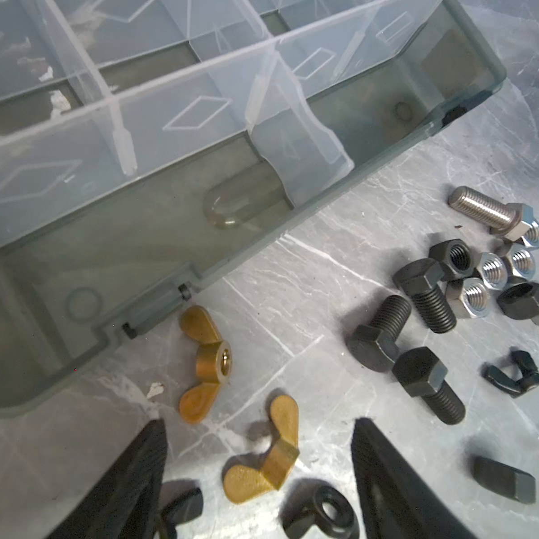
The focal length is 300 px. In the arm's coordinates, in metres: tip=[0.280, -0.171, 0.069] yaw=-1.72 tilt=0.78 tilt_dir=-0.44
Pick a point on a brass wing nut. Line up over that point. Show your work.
Brass wing nut: pixel (197, 324)
Where the gripper would land: (224, 407)
Gap right in the image ~ -0.016 m
Gap up in the image ~ 0.037 m
Image right, in the arm's axes = (cos(yaw), sin(yaw)) = (cos(-1.72), sin(-1.72)) = (-0.149, -0.989)
Image up, in the arm's axes = (-sin(yaw), cos(yaw)) = (0.989, -0.149)
Move = gap right * image right + gap up * image up = -0.016 * (-0.149, -0.989) + 0.037 * (0.989, -0.149) = (0.039, 0.010) m
New position = tip + move = (0.280, -0.171) + (0.039, 0.010) = (0.319, -0.161) m
Length of the move = sqrt(0.039**2 + 0.010**2) = 0.040 m
Lined up before moving (within 0.02 m)? 0.040 >= 0.02, so no
